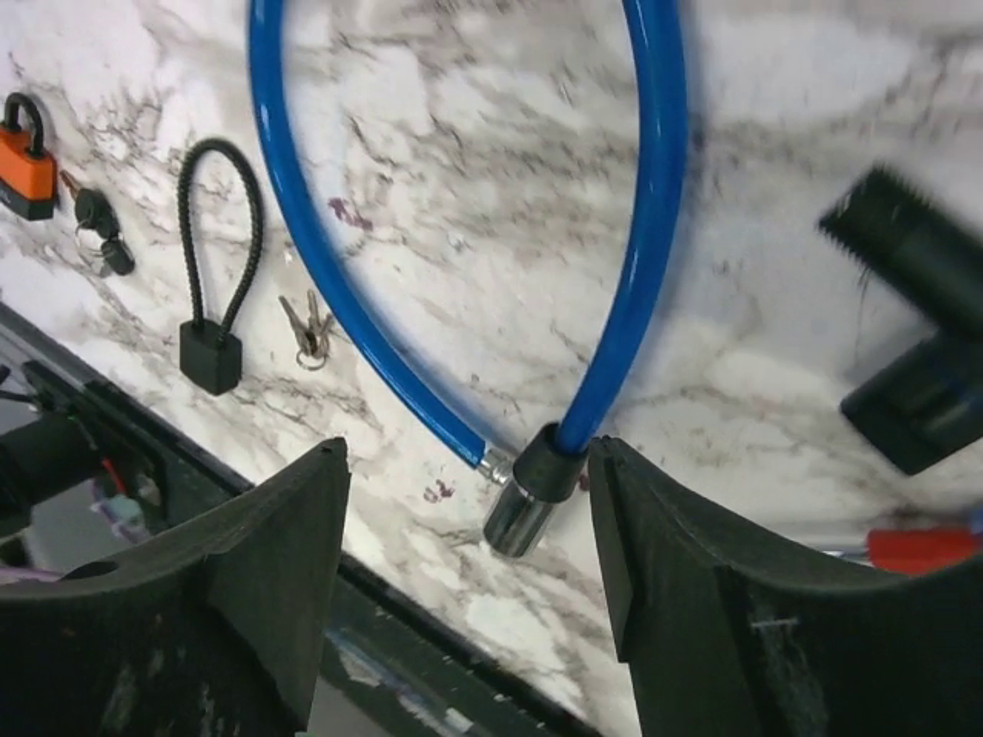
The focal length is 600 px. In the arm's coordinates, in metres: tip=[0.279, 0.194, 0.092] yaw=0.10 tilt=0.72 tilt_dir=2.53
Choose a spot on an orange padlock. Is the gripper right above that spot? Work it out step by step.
Orange padlock: pixel (28, 169)
Going straight down, the gripper lands at: (587, 363)
Error right in the picture ~ -0.369 m
Error up in the picture ~ 0.049 m
Picture right, in the arm's axes = (cos(yaw), sin(yaw)) = (cos(0.10), sin(0.10)) = (0.995, 0.100)
Picture up, in the arm's axes = (-sin(yaw), cos(yaw)) = (-0.100, 0.995)
Move = error right * picture right + error up * picture up = -0.369 * (0.995, 0.100) + 0.049 * (-0.100, 0.995) = (-0.372, 0.012) m
New position = tip + move = (0.279, 0.194) + (-0.372, 0.012) = (-0.093, 0.206) m
Distance to move = sqrt((-0.372)**2 + 0.012**2) = 0.372 m
Lined up (within 0.02 m)? 0.372 >= 0.02, so no
